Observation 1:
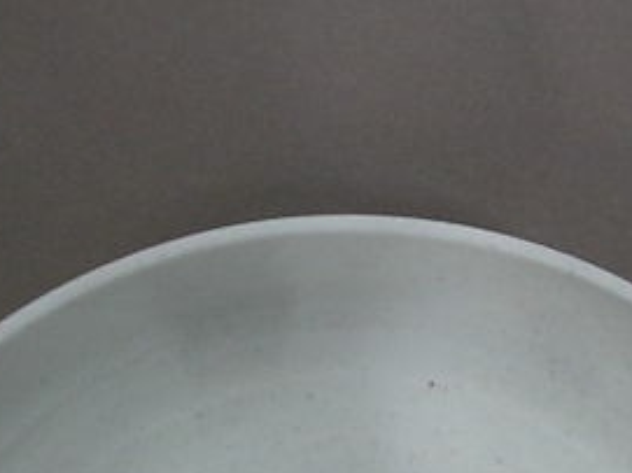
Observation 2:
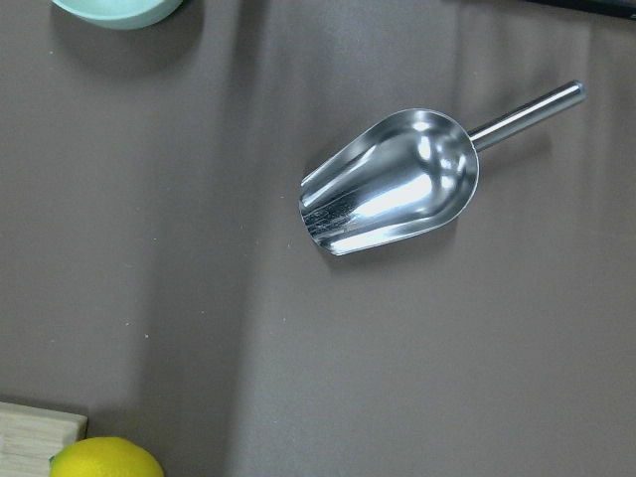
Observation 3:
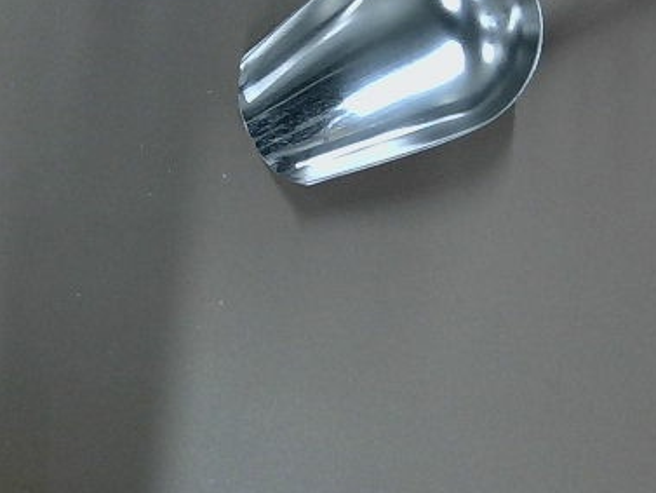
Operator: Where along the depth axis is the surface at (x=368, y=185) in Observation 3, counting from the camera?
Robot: 40.5 centimeters.
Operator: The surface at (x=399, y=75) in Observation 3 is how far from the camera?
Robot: 37.9 centimeters.
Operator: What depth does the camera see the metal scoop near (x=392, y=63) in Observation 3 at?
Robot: 37.9 centimeters.
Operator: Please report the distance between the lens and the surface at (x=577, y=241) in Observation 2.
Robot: 40.3 centimeters.
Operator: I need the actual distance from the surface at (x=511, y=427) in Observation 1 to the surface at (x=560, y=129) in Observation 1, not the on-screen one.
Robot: 5.9 centimeters.
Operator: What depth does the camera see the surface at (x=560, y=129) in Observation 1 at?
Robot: 20.9 centimeters.
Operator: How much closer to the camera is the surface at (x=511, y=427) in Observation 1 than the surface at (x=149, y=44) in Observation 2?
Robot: 20.9 centimeters.
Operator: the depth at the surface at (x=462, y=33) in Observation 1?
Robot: 21.2 centimeters.
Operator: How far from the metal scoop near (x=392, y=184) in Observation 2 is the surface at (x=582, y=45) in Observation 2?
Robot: 22.3 centimeters.
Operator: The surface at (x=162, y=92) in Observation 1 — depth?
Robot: 21.1 centimeters.
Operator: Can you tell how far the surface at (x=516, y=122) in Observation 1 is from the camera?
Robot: 21.0 centimeters.
